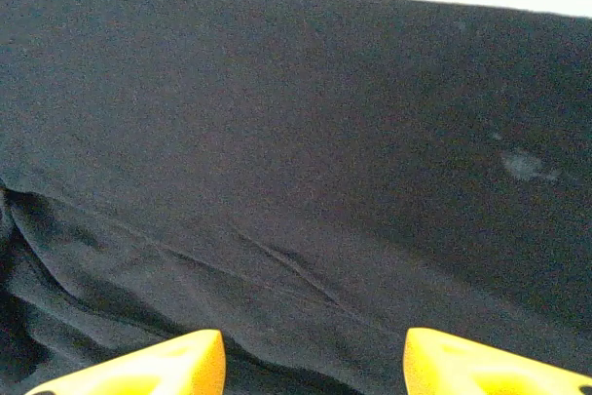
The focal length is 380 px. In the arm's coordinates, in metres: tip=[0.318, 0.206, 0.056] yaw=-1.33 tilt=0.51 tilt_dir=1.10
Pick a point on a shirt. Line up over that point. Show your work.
Shirt: pixel (321, 166)
Where the gripper would land: (360, 292)
Gap right in the image ≈ -0.013 m
Gap up in the image ≈ 0.042 m
Image right, in the arm's axes = (cos(yaw), sin(yaw)) = (cos(-1.33), sin(-1.33)) = (0.238, -0.971)
Image up, in the arm's axes = (-sin(yaw), cos(yaw)) = (0.971, 0.238)
Move = gap right × image right + gap up × image up = -0.013 × (0.238, -0.971) + 0.042 × (0.971, 0.238) = (0.038, 0.023) m
New position = tip + move = (0.318, 0.206) + (0.038, 0.023) = (0.356, 0.229) m
Length of the move = √(0.038² + 0.023²) = 0.044 m
Lined up to begin with (within 0.02 m)? 0.044 ≥ 0.02, so no
